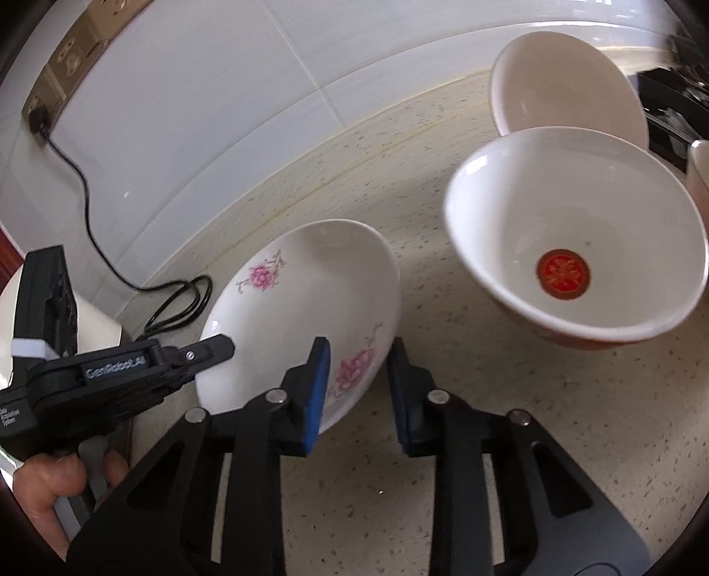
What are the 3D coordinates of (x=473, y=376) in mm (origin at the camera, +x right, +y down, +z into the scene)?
(52, 43, 108)

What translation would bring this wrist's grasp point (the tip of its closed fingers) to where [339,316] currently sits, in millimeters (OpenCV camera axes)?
(-10, -17, 20)

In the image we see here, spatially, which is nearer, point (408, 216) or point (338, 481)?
point (338, 481)

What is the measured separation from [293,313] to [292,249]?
0.135 feet

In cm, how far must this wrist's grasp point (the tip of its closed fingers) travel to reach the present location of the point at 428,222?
10.1

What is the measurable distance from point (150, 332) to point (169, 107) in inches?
10.15

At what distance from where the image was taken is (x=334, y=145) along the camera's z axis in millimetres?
261

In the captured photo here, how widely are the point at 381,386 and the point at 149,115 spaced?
329mm

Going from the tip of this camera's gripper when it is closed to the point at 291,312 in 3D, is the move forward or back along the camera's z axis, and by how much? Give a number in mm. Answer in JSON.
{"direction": "forward", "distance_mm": 40}

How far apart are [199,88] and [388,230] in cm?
23.9

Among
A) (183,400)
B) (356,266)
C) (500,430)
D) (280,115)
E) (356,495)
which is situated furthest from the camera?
(280,115)

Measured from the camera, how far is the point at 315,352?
0.339ft

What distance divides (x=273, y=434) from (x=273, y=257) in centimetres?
13.2

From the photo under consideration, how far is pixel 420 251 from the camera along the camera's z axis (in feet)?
0.54

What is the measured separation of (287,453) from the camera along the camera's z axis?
64 mm

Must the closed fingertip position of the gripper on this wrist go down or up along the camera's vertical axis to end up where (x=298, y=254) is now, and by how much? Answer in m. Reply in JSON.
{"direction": "up", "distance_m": 0.053}

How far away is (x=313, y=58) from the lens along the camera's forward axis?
0.20 m

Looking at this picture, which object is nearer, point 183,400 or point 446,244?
point 446,244

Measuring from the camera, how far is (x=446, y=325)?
0.13m

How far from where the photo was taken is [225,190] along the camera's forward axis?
0.27 metres

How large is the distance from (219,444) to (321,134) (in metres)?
0.28

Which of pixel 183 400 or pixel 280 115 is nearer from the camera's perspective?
pixel 183 400

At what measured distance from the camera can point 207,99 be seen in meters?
0.20

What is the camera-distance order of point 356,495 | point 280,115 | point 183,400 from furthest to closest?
point 280,115 → point 183,400 → point 356,495

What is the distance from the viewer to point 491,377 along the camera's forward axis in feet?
0.34

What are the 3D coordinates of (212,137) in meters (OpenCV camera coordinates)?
(-0.150, -0.149, 0.228)

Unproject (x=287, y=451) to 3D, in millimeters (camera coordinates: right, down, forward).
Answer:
(-19, 48, 64)
